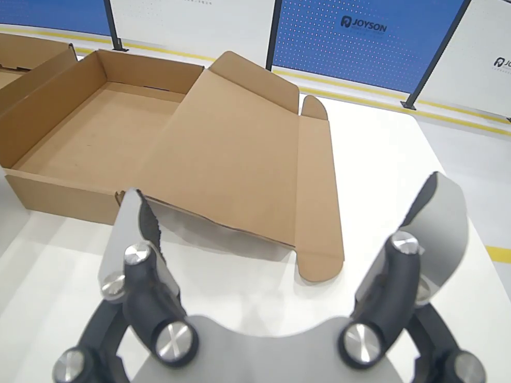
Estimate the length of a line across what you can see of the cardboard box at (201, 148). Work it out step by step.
Real span ≈ 48.0 cm
Edge pixels: (19, 101), (335, 183)
Apparent span = √((335 − 19)² + (183 − 101)²) = 326 px
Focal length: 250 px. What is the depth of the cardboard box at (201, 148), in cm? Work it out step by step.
Depth = focal length × real span ÷ apparent span = 250 × 48.0 ÷ 326 = 36.8 cm
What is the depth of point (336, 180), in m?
0.41
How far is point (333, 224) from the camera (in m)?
0.34
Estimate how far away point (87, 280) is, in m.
0.25
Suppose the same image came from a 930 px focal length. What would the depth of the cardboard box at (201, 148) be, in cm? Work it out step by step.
Depth = focal length × real span ÷ apparent span = 930 × 48.0 ÷ 326 = 136.9 cm
